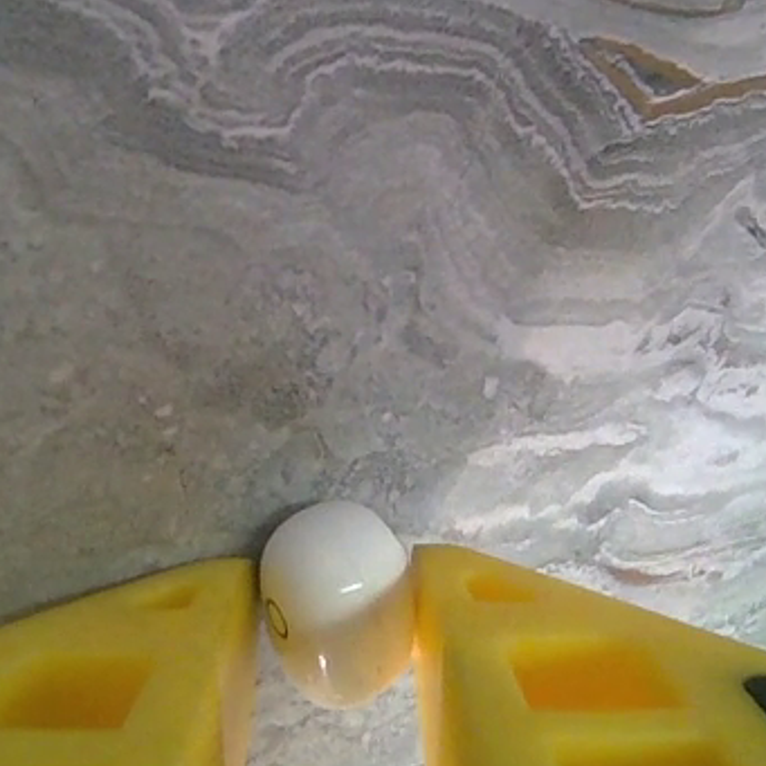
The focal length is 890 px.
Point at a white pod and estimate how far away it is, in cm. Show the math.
Position in the image: (338, 603)
Edges: (325, 504), (350, 705)
Apparent span = √((350 − 325)² + (705 − 504)²) = 203 px
Physical span ≈ 1.9 cm
Depth = focal length × physical span / apparent span = 890 × 1.9 / 203 = 8.3 cm
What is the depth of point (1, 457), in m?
0.071
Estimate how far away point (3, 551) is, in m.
0.075
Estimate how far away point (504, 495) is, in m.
0.111
